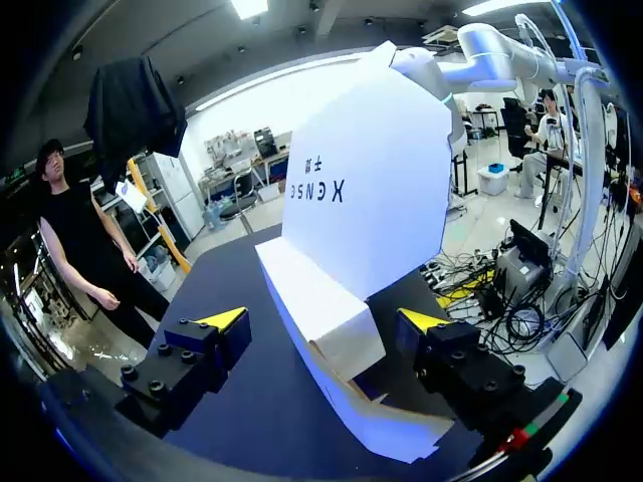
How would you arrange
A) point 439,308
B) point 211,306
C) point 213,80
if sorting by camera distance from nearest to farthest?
point 439,308
point 211,306
point 213,80

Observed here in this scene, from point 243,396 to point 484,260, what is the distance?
1497mm

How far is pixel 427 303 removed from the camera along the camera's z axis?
299 mm

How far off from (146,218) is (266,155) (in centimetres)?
274.3

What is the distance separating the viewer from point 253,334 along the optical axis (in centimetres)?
35.0

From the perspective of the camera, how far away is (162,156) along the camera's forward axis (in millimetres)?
3076

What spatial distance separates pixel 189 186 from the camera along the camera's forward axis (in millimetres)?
3919

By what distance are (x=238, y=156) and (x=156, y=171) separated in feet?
6.575

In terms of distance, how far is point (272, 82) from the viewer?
3817 millimetres

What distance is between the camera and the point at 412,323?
0.087 m

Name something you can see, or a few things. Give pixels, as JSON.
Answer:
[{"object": "white panels", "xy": [362, 201]}]

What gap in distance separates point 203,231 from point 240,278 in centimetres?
410.3

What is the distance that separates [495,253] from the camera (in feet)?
3.565

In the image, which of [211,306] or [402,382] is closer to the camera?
[402,382]

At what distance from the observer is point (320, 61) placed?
137.70 inches

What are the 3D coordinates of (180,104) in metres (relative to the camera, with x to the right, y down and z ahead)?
(-0.721, -0.661, 0.736)

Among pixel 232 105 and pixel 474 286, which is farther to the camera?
pixel 232 105

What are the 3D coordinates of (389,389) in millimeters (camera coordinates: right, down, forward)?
(82, 192, 205)
